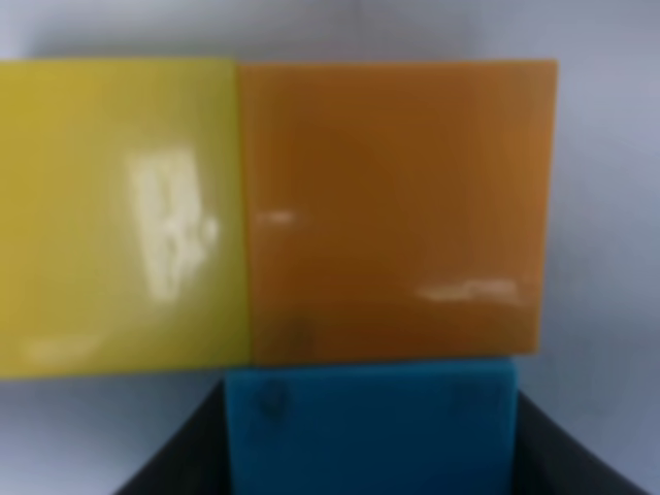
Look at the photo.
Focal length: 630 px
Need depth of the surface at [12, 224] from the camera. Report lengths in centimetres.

Around 9.8 centimetres.

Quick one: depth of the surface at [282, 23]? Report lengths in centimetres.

About 12.7 centimetres from the camera.

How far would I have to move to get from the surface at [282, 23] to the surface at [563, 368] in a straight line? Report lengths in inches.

approx 3.9 inches

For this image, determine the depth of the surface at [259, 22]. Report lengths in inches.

Approximately 5.0 inches.

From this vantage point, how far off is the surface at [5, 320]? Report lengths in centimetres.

Approximately 10.1 centimetres.

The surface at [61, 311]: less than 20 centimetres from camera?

Yes.

